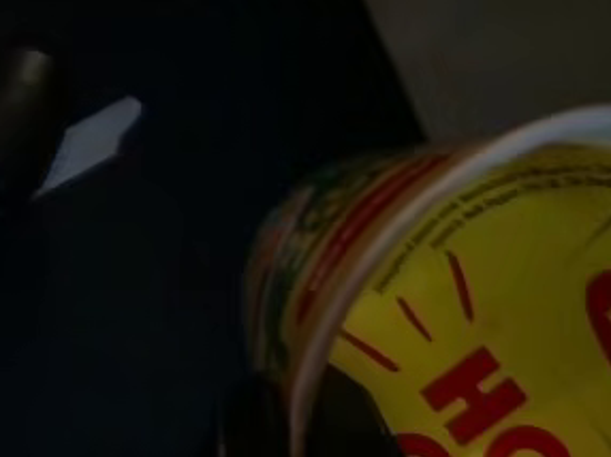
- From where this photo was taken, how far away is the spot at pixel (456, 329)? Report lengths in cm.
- 13 cm.
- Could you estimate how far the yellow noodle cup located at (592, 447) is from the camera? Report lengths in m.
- 0.13 m.
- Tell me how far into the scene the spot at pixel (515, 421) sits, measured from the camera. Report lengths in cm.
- 14 cm.
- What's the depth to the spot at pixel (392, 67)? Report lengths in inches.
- 26 in.
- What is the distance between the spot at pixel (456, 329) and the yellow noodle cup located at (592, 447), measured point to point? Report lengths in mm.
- 25 mm.
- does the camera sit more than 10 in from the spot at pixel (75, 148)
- Yes.
